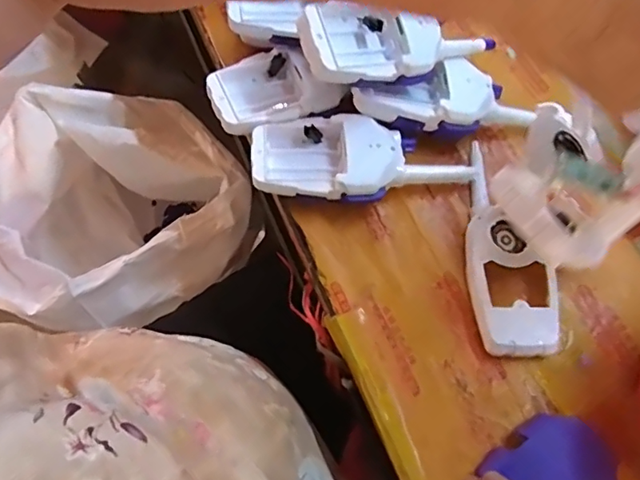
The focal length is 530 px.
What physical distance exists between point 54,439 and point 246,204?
35.6 cm

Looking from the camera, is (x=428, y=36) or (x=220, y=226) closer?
(x=428, y=36)

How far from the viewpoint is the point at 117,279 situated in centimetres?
53.0

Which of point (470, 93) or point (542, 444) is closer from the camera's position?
point (542, 444)

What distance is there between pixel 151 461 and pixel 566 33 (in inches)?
8.85

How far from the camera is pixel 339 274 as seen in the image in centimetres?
38.1

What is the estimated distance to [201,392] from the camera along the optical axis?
0.341 meters

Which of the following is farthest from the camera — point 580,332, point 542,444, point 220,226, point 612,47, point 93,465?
point 220,226

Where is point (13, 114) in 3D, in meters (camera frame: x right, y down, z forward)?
(-0.371, -0.152, 0.633)

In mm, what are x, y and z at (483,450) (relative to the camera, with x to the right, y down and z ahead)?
(106, 136, 342)

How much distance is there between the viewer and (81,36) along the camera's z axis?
2.757 ft

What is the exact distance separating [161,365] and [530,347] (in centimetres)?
24.7

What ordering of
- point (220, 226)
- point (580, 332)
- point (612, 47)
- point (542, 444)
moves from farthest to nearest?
point (220, 226) → point (580, 332) → point (542, 444) → point (612, 47)

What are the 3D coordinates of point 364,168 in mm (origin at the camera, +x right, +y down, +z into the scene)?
(32, -50, 374)

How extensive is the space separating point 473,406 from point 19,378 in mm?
269

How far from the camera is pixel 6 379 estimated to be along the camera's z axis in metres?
0.225

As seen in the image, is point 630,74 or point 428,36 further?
point 428,36

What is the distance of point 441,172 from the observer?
0.395 m

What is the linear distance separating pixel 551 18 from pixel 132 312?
1.585ft

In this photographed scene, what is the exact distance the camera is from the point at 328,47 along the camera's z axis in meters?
0.342

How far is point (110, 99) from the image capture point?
2.101 ft

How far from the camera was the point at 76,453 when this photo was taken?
0.208 meters

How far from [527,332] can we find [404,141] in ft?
0.532
